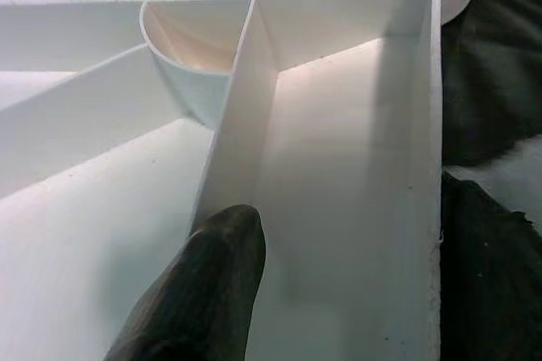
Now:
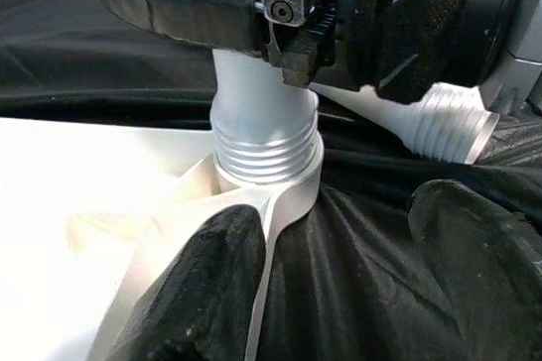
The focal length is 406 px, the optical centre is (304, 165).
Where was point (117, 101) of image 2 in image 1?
out of view
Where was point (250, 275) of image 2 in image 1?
on the gripper
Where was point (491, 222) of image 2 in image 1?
on the gripper
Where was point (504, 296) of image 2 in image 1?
on the gripper
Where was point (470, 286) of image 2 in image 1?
on the gripper
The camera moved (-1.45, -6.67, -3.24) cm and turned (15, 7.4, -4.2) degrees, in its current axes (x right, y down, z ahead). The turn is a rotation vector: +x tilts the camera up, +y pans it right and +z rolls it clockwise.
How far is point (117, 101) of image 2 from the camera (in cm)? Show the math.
Match in image 1: out of view, so can't triangulate
Estimated depth ≈ 26.1 cm
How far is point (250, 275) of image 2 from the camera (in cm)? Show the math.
Match in image 1: it moves with the camera, so can't triangulate
Estimated depth ≈ 8.3 cm
